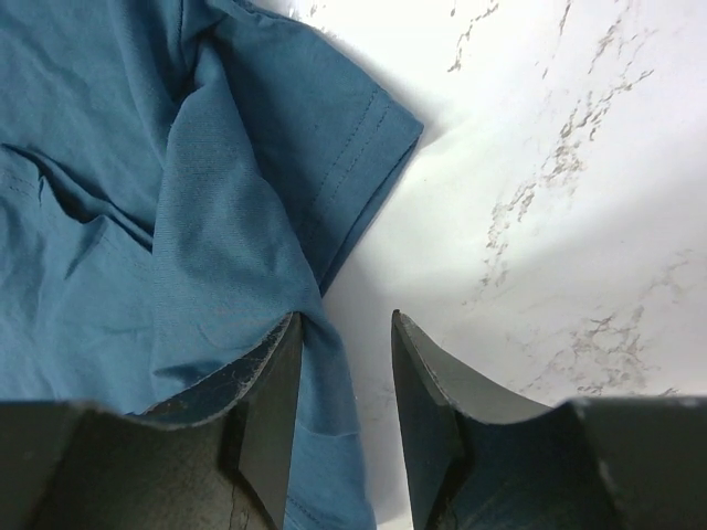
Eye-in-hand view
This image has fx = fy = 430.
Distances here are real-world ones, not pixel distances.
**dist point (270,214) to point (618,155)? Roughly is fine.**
0.12 m

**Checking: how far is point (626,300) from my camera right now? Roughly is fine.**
0.15 m

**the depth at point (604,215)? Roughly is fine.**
0.14 m

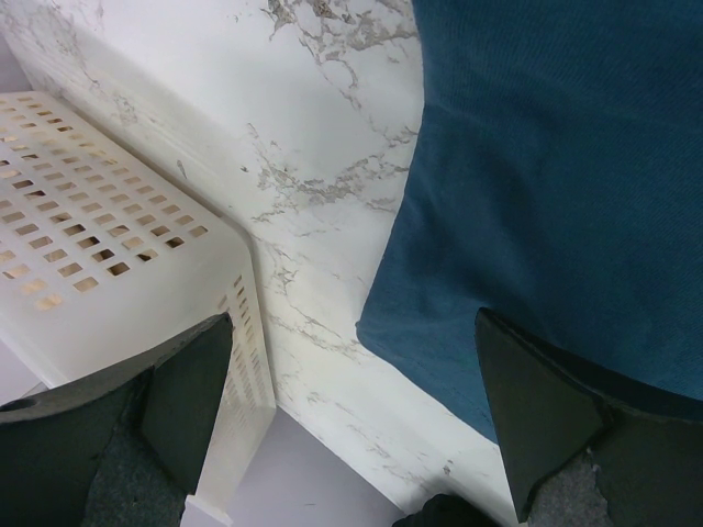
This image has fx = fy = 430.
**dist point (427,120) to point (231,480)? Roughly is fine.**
0.35 m

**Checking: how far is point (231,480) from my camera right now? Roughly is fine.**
0.35 m

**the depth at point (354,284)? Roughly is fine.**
0.19 m

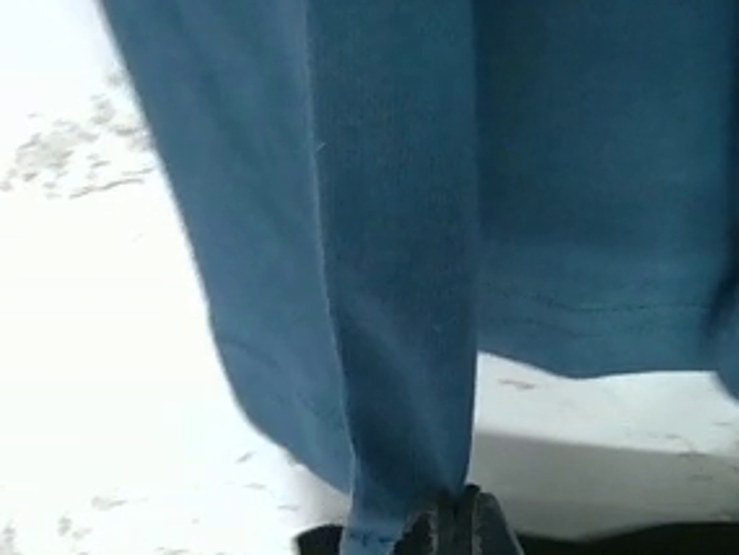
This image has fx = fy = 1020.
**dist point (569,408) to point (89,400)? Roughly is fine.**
0.14 m

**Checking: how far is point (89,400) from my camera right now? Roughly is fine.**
0.29 m

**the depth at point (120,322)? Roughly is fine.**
0.27 m

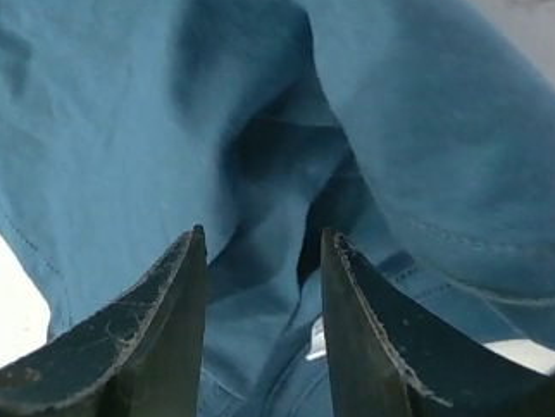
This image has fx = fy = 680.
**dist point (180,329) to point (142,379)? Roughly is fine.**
0.03 m

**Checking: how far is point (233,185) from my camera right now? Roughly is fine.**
0.19 m

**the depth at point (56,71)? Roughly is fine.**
0.22 m

